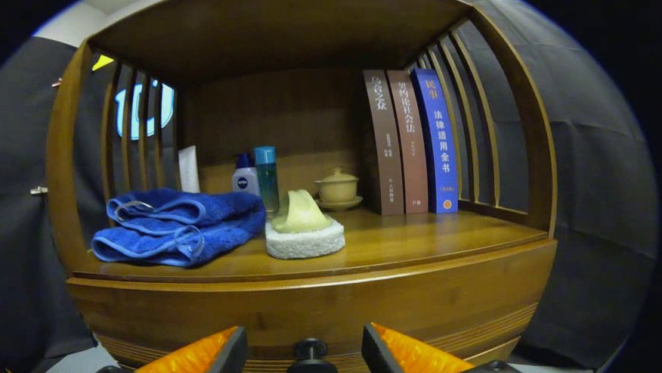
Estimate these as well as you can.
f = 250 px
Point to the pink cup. not in the image
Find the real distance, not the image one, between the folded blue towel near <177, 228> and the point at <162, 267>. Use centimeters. 4.8
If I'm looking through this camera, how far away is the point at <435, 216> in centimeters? 33.2
